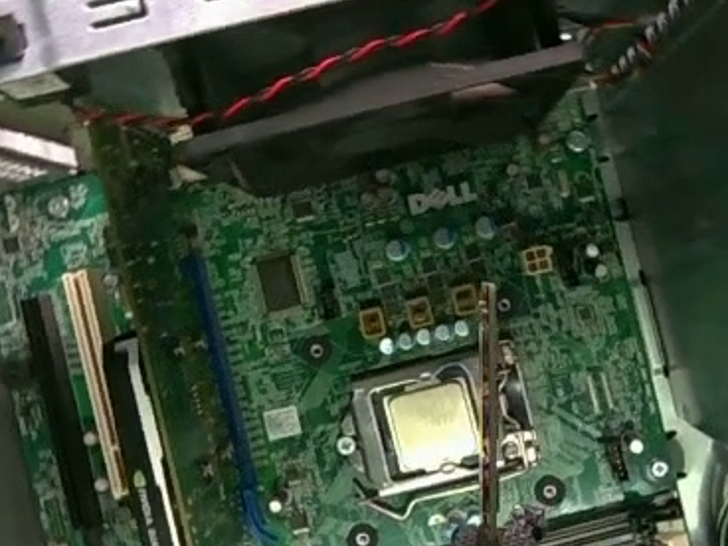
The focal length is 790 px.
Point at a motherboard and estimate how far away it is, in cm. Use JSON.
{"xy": [242, 374], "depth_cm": 30.5}
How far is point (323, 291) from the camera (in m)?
0.30
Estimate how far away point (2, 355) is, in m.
0.30
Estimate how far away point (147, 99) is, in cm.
18.6
